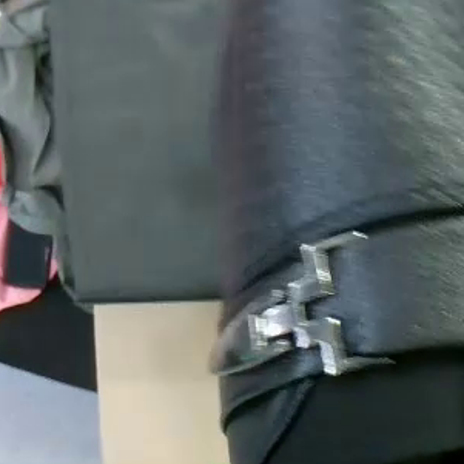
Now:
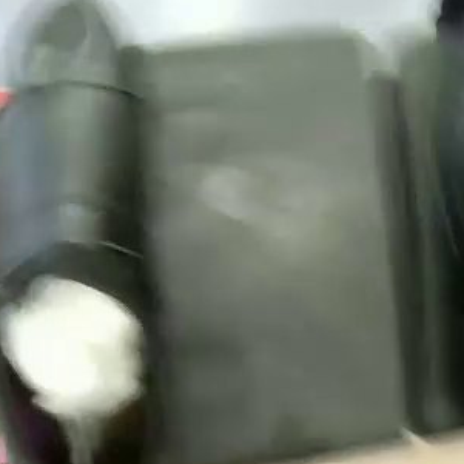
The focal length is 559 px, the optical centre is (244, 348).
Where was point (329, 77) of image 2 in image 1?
out of view
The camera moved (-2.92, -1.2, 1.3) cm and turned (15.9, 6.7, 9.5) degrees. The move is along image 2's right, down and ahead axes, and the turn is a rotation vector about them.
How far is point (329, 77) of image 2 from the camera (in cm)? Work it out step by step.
Same point in image 1: out of view, so can't triangulate
Depth by eye ≈ 28.1 cm
